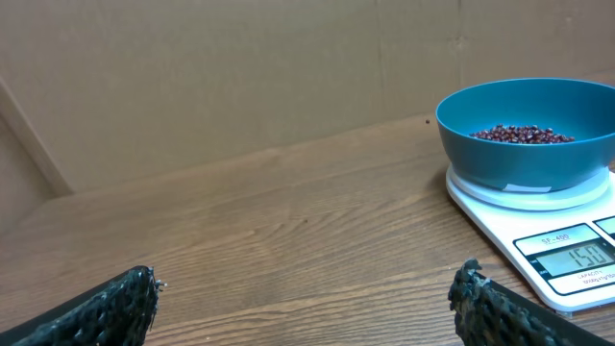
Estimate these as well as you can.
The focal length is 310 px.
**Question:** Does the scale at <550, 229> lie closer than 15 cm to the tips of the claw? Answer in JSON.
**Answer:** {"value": false}

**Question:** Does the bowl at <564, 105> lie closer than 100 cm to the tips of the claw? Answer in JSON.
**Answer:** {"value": true}

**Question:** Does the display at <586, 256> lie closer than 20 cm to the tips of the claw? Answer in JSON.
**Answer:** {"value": false}

